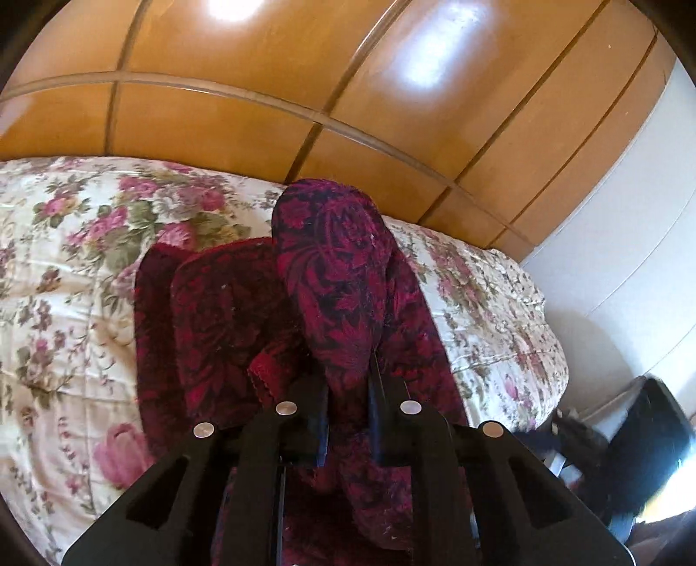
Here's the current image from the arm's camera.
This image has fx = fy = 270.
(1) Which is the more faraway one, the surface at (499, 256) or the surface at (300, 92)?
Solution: The surface at (499, 256) is further away.
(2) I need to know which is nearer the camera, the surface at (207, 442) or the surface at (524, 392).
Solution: The nearer one is the surface at (207, 442).
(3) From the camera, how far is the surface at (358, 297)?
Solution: The depth is 119 millimetres.
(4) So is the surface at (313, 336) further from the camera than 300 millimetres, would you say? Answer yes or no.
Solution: No
